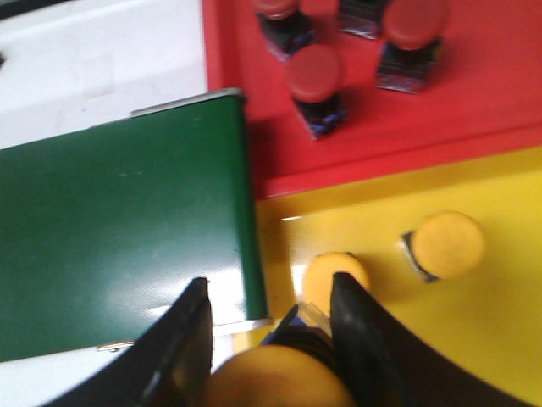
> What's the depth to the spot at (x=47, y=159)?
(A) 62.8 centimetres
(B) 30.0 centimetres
B
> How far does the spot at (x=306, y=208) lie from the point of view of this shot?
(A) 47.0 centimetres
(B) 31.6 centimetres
B
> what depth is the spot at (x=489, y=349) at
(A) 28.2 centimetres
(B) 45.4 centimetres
A
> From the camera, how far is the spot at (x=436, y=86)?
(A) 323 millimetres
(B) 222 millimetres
A
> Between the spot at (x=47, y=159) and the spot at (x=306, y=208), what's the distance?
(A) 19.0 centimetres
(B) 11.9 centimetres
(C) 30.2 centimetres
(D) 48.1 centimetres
A
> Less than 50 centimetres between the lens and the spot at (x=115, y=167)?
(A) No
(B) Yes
B
